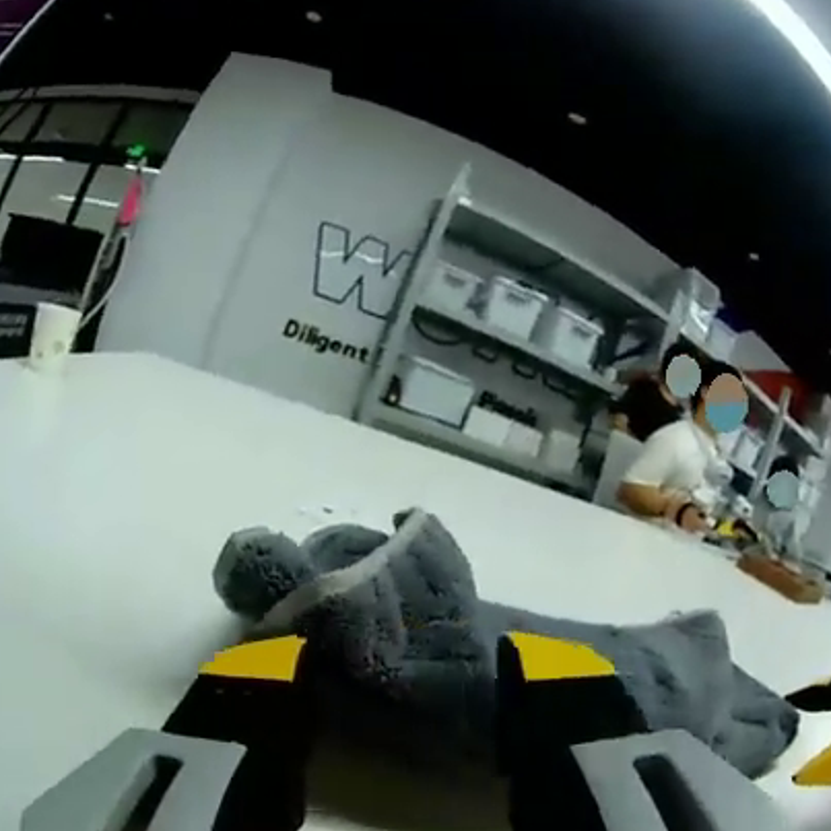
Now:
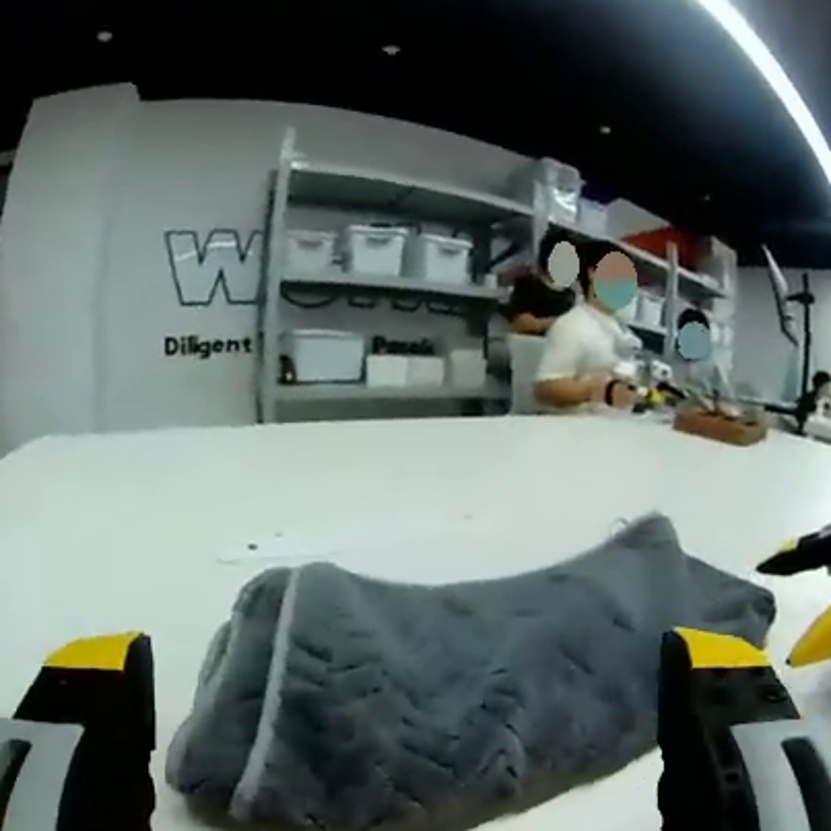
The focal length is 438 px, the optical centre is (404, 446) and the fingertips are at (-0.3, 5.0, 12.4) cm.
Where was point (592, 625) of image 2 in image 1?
[641, 676]
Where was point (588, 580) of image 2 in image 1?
[642, 641]
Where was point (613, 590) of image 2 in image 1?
[663, 657]
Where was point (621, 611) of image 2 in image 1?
[670, 675]
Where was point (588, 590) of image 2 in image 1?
[642, 649]
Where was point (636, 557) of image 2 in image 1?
[687, 641]
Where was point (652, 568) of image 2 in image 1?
[700, 654]
